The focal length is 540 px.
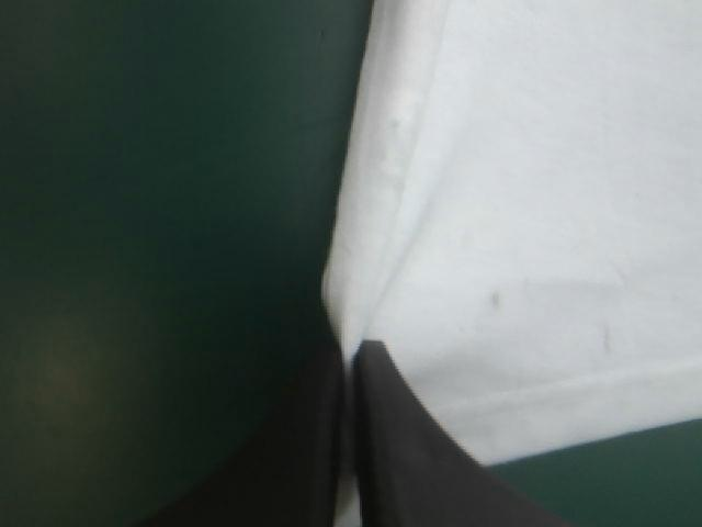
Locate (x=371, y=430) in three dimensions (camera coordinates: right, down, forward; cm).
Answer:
(0.4, 3.0, 8.4)

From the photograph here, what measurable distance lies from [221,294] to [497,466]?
109 mm

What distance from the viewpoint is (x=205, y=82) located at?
19.0 centimetres

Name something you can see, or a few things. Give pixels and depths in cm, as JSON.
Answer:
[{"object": "T-shirt", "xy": [550, 199], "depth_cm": 18.9}]

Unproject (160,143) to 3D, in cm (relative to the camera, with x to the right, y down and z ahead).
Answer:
(-6.4, -3.2, 18.7)

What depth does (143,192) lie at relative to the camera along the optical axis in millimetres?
186

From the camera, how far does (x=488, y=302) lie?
0.586 feet

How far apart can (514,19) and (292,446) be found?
17.1 centimetres

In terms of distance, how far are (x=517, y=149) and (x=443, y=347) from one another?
73 mm

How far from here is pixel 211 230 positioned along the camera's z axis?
0.611 ft

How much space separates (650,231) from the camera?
7.53 inches

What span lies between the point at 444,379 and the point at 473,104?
3.67 inches

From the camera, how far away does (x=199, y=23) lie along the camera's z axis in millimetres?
191

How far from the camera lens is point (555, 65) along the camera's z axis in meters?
0.194

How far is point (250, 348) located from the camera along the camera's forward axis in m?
0.183
